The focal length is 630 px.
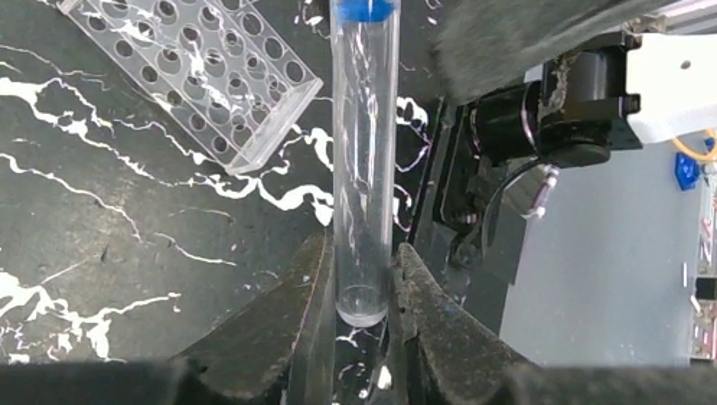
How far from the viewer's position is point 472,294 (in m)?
0.519

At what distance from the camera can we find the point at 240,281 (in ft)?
1.253

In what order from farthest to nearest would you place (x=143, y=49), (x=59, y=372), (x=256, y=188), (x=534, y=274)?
(x=534, y=274) > (x=256, y=188) > (x=143, y=49) > (x=59, y=372)

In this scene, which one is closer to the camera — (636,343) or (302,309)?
(302,309)

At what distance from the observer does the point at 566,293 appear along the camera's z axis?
0.610 meters

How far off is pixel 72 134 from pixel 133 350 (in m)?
0.119

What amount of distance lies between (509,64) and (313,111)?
13.35 inches

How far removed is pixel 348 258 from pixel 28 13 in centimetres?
27.1

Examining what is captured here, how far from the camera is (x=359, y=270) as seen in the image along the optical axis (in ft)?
0.433

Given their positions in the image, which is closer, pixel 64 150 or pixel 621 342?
pixel 64 150

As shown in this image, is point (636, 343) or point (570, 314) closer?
point (570, 314)

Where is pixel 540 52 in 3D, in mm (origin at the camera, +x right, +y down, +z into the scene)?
(29, -24, 98)

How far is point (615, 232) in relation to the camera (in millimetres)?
685

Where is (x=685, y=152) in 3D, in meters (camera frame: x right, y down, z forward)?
(0.435, -0.067, 0.813)

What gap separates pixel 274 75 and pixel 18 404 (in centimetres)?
38.7

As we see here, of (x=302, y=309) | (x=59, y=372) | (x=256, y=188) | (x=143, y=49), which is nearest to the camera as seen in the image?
(x=59, y=372)

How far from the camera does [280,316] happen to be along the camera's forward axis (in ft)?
0.310

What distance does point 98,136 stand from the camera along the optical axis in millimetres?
334

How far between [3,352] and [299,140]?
209 mm

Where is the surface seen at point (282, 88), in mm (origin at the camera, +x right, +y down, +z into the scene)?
(-50, -75, 410)

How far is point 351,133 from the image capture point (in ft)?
0.391

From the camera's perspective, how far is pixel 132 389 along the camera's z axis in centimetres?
3.4

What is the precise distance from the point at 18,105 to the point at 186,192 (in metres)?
0.098
